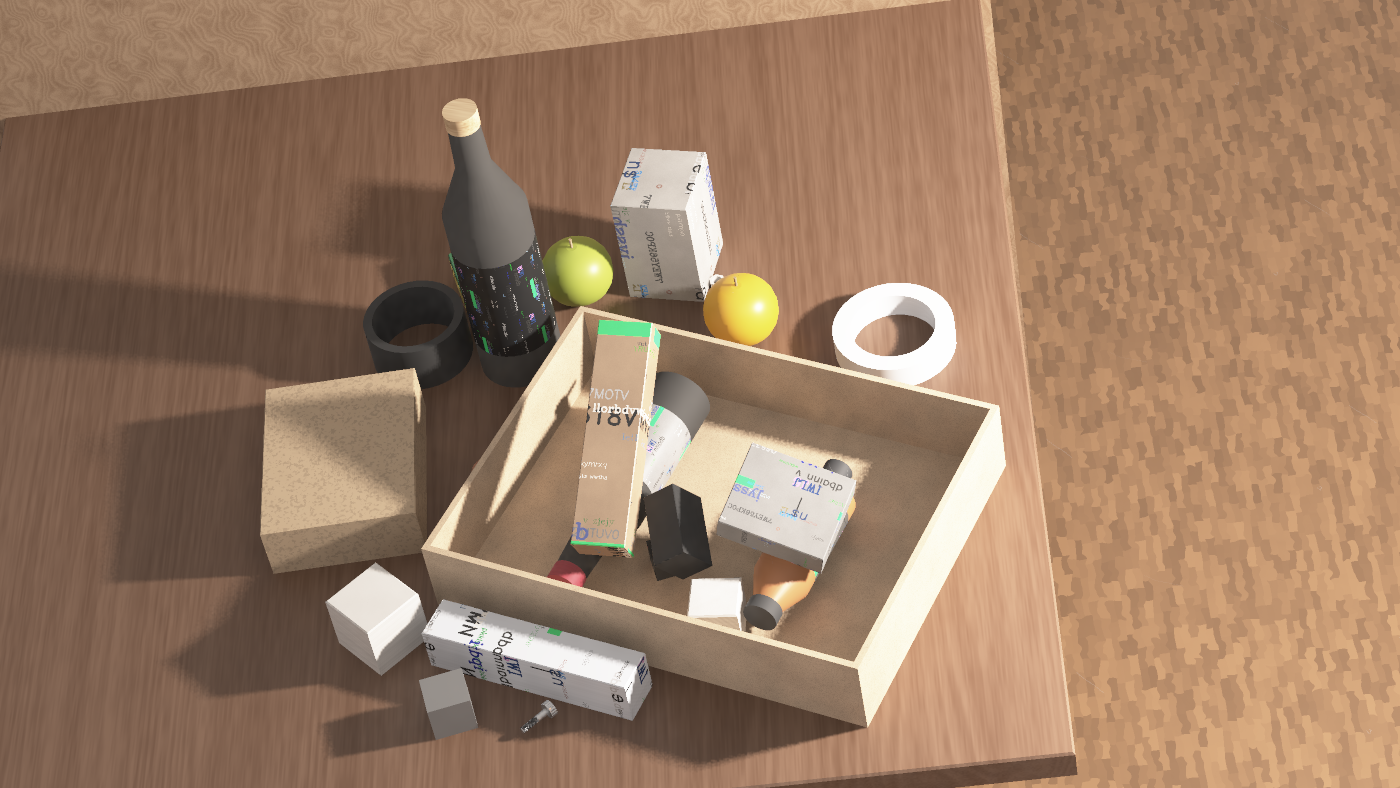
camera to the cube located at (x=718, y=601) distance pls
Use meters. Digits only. 2.81
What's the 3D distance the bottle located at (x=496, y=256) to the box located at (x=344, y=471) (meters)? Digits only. 0.23
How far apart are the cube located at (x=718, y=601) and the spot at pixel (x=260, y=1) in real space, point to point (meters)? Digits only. 0.89
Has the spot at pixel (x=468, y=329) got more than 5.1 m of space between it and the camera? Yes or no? no
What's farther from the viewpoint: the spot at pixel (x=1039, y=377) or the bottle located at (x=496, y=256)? spot at pixel (x=1039, y=377)
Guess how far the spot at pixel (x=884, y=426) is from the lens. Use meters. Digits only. 2.95
